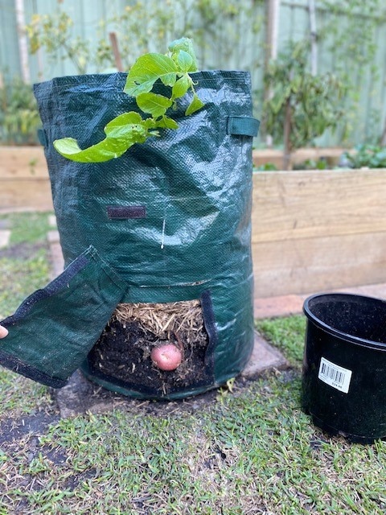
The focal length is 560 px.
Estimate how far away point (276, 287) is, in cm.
155.9
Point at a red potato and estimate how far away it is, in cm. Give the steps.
Pixel: (166, 356)
Opposite edges: (150, 354), (182, 359)
Apparent size = √((182 − 150)² + (359 − 354)²) = 32 px
Actual size ≈ 5.7 cm
Distance from the camera = focal length × actual size / apparent size = 560 × 5.7 / 32 = 99.8 cm
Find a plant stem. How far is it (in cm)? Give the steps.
Pixel: (287, 136)
Opposite edges: (286, 169), (288, 98)
Apparent size = √((288 − 286)² + (169 − 98)²) = 71 px
Actual size ≈ 25.4 cm
Distance from the camera = focal length × actual size / apparent size = 560 × 25.4 / 71 = 200.3 cm
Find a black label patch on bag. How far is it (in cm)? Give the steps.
Pixel: (126, 212)
Opposite edges: (107, 212), (145, 212)
Apparent size = 145 − 107 = 38 px
Actual size ≈ 6.5 cm
Distance from the camera = focal length × actual size / apparent size = 560 × 6.5 / 38 = 95.8 cm
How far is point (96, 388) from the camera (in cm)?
109.8
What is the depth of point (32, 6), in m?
2.613
